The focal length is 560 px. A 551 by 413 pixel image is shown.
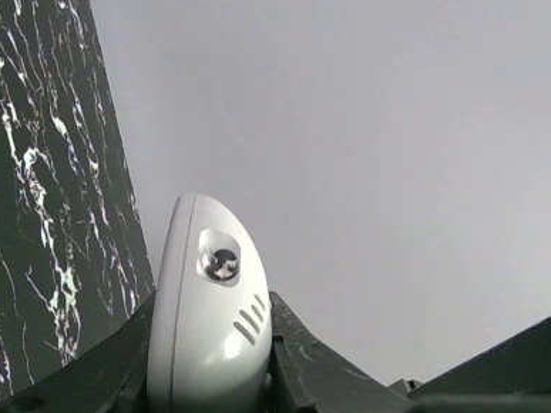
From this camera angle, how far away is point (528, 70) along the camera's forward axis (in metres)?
0.739

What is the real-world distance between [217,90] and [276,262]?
0.254 meters

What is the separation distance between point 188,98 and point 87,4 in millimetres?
175

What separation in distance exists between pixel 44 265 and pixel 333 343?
48.3 cm

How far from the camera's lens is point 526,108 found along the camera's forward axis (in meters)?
0.747

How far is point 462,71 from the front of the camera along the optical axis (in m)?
0.743

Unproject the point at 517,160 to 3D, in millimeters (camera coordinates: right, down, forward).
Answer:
(315, -60, 759)

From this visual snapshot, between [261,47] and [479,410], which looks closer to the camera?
[479,410]

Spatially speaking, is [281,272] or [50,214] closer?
[50,214]

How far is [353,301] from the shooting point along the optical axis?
2.622 feet

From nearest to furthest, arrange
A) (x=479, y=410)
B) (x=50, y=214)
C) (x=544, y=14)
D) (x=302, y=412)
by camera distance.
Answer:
1. (x=479, y=410)
2. (x=302, y=412)
3. (x=50, y=214)
4. (x=544, y=14)

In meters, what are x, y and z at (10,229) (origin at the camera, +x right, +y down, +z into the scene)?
(-0.200, 0.018, 0.401)

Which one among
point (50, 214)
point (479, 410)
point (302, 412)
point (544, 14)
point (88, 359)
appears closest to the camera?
point (479, 410)

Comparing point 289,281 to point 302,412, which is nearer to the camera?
point 302,412

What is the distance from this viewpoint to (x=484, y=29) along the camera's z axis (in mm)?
733

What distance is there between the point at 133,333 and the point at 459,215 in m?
0.724

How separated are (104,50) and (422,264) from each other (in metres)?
0.513

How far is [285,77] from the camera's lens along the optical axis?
75.1cm

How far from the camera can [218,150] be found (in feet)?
2.527

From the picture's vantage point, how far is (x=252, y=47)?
29.38 inches

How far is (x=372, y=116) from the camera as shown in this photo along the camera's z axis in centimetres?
75.6

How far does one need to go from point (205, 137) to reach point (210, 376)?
70.3 centimetres

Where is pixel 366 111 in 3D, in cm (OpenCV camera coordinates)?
(11.9, -12.5, 75.5)
